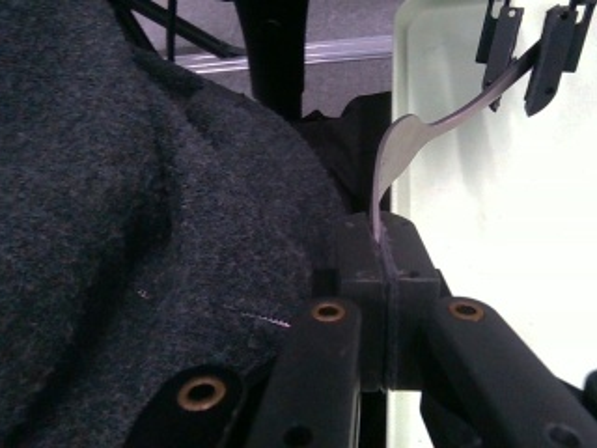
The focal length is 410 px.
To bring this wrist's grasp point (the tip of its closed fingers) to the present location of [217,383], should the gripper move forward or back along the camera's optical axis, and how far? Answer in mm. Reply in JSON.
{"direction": "back", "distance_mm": 51}

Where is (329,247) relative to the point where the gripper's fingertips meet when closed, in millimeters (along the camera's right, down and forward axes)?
(0, 7, 130)

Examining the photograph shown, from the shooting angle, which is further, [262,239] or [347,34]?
[347,34]

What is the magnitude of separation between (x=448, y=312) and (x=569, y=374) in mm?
133

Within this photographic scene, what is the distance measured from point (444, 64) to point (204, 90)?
17.0 cm

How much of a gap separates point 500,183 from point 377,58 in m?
1.115

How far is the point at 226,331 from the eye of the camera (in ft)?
0.579

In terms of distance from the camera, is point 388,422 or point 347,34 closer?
point 388,422

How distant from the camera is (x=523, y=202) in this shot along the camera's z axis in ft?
0.657

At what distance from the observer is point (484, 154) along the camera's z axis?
219 mm

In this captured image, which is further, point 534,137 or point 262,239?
point 534,137

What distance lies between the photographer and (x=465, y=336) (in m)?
0.063

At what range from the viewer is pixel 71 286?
0.547ft

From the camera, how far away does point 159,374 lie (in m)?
0.170

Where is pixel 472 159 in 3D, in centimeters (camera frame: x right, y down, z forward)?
(9.8, -3.6, 22.0)

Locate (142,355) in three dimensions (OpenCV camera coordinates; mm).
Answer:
(-65, 56, 178)

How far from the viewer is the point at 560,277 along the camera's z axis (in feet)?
0.584

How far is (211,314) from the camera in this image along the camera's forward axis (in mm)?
180

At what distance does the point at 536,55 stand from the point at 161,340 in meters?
0.197

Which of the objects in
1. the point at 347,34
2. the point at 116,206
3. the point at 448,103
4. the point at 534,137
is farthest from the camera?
the point at 347,34

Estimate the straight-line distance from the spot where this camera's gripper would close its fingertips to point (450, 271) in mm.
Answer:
100

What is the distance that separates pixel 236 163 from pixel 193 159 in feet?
0.162

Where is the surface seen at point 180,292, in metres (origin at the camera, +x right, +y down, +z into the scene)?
(-0.053, 0.031, 0.188)

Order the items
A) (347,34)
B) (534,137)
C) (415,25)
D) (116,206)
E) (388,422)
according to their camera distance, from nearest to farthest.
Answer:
(388,422)
(116,206)
(534,137)
(415,25)
(347,34)

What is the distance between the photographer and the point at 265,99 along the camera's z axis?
0.495m

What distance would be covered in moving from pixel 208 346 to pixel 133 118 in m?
0.113

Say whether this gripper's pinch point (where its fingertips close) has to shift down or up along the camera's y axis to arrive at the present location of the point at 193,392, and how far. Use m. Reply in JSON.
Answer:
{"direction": "down", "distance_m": 0.018}
